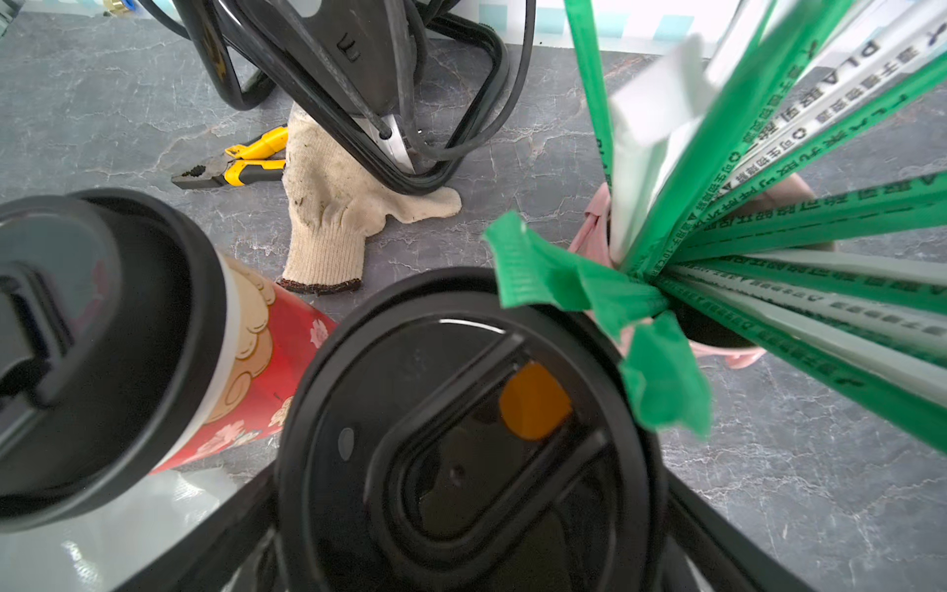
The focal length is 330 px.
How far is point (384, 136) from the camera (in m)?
0.249
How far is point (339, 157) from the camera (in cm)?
29.1
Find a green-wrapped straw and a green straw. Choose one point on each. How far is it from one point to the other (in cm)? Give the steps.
Green-wrapped straw: pixel (721, 237), depth ≈ 16.8 cm
Green straw: pixel (583, 33), depth ≈ 11.0 cm
Difference across the image ≈ 10.6 cm
Depth difference = 16.8 − 11.0 = 5.8 cm
Distance = √(difference across the image² + depth difference²) = √(10.6² + 5.8²) = 12.1 cm
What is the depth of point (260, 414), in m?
0.131
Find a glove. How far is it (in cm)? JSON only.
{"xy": [340, 202], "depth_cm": 28.7}
